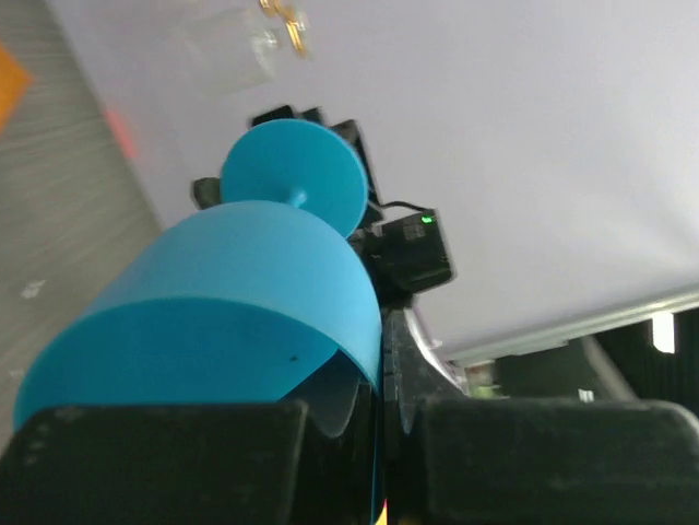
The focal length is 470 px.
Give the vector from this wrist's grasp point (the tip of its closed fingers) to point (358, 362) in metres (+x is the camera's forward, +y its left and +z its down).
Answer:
(-0.052, 0.006, 0.002)

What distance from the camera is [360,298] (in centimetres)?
12.1

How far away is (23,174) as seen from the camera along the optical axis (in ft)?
1.716

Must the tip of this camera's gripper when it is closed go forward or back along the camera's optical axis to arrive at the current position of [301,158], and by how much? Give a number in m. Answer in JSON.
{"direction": "forward", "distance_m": 0.095}

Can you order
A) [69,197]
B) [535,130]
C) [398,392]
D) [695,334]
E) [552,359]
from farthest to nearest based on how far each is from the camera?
[695,334]
[552,359]
[535,130]
[69,197]
[398,392]

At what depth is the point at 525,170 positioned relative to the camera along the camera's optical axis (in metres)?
0.756

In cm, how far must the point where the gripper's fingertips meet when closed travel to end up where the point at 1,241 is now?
47.5

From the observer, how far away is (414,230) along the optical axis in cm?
39.7

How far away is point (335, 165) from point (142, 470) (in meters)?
0.222

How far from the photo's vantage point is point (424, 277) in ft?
1.342

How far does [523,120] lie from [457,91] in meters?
0.117

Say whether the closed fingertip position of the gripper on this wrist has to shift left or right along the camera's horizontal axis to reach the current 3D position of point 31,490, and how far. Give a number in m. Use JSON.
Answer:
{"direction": "left", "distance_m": 0.029}

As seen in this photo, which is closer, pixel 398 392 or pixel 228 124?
pixel 398 392

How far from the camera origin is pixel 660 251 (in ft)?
2.636

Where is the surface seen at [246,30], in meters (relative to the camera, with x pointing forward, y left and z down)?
(0.426, 0.091, -0.206)

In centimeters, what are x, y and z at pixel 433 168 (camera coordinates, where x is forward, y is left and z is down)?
(76.5, -13.8, -15.3)

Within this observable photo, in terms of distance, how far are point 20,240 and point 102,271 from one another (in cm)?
11.4

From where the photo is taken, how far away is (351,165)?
0.244 meters

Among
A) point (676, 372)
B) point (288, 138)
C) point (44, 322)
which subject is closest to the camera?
point (288, 138)

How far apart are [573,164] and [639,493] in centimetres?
81.9

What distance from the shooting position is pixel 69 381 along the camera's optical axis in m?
0.122

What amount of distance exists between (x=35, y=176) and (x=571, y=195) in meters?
0.754

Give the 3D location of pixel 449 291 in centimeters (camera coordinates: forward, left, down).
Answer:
(85.8, -18.5, 5.3)

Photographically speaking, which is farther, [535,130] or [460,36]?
[535,130]

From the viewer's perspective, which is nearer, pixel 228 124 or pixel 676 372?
pixel 228 124

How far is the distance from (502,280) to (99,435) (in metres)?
0.863

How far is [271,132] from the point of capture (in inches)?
9.47
